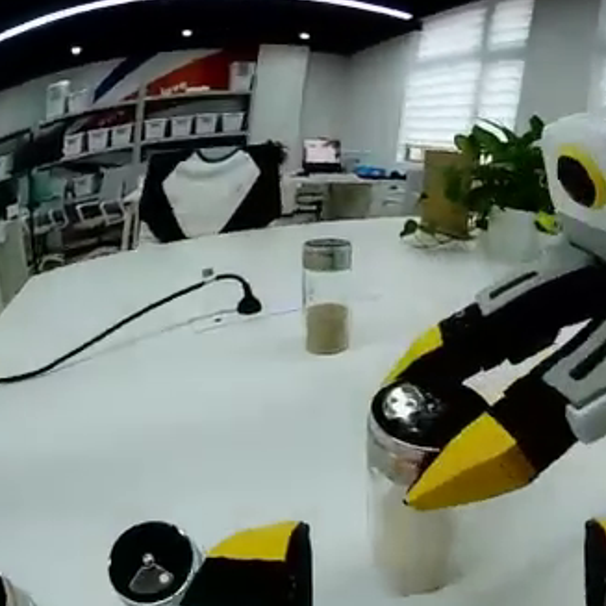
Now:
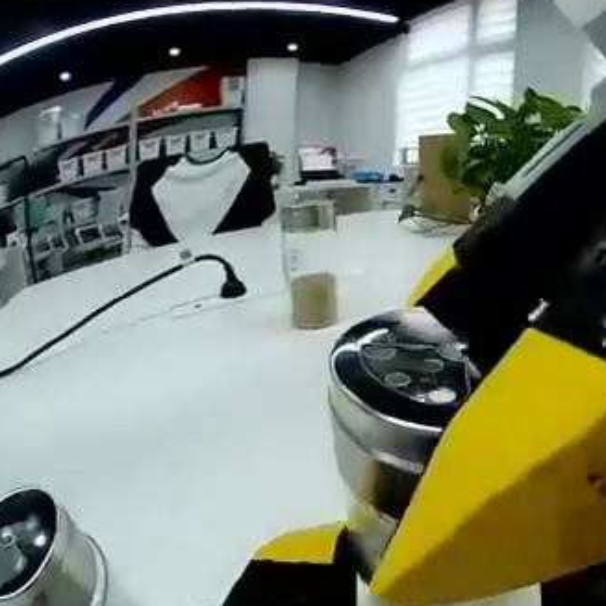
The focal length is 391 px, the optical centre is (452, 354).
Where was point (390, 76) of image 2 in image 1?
[399, 72]
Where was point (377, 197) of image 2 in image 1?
[378, 194]
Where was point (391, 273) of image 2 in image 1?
[397, 303]
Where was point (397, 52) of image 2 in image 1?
[408, 49]
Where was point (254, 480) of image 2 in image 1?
[289, 493]
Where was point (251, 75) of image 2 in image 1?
[261, 61]
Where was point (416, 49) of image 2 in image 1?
[427, 47]
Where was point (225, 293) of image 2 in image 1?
[241, 309]
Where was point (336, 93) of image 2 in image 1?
[344, 84]
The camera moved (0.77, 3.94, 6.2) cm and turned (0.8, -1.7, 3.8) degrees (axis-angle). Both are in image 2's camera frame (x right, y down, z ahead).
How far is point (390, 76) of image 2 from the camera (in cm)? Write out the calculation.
Same point in image 1: (399, 72)
Lens distortion: too large to triangulate
Depth by eye ~ 356.5 cm
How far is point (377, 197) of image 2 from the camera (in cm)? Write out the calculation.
Same point in image 1: (378, 194)
Lens distortion: too large to triangulate
Depth by eye ~ 288.1 cm
